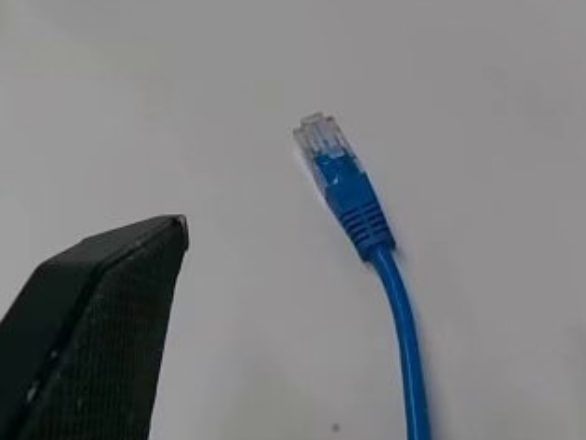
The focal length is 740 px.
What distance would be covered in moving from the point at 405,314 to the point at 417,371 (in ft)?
0.047

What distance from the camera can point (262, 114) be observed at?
0.677ft

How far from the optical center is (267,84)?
212mm

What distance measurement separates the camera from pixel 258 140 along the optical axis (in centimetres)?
20.2

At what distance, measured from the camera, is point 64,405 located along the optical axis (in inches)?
2.64

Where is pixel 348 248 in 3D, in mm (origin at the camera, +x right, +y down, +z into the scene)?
(14, 7, 185)

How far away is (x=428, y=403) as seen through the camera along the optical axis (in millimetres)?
163

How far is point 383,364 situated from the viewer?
16.7 cm

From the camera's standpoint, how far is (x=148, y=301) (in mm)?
91

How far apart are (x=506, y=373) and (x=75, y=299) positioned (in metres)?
0.118

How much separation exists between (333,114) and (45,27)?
0.092 metres

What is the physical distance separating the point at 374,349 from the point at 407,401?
15mm

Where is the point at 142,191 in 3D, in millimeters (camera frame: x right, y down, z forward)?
(-39, -8, 196)

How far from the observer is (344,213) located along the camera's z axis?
18.3 cm

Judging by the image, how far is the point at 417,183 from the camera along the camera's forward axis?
0.193 metres

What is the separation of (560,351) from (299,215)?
72 mm

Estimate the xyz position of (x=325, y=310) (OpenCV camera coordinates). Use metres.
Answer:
(0.008, 0.021, 0.176)
